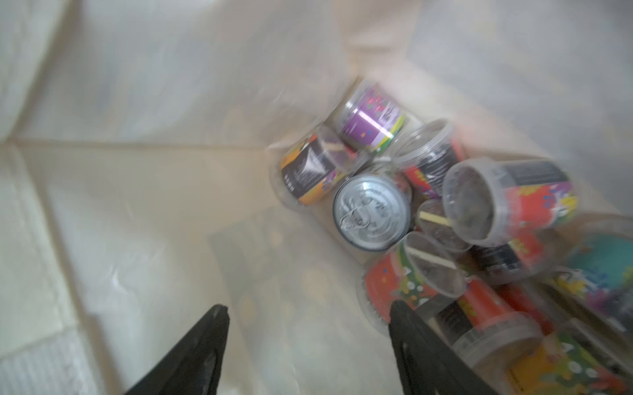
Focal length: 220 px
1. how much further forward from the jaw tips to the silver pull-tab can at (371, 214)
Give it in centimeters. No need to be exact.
Around 12 cm forward.
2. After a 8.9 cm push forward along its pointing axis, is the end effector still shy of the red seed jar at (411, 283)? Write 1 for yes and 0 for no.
0
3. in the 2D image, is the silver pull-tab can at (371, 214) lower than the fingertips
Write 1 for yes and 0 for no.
0.
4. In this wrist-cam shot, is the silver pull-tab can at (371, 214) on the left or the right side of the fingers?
Hmm, right.
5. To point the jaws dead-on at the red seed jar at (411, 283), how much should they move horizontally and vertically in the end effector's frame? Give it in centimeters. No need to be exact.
It's 8 cm right and 5 cm down.
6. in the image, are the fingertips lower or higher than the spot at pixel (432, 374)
In the image, the fingertips appear higher than the spot at pixel (432, 374).
